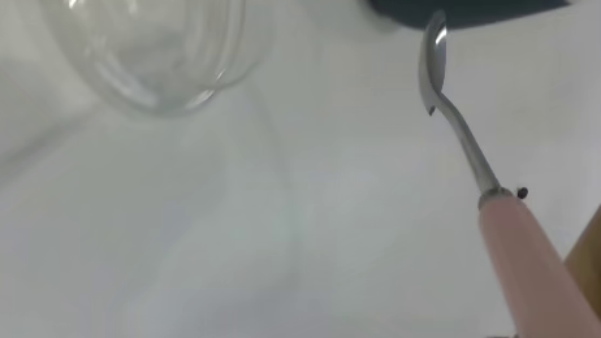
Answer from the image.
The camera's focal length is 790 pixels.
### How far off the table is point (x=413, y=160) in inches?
0.0 inches.

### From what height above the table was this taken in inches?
7.1 inches.

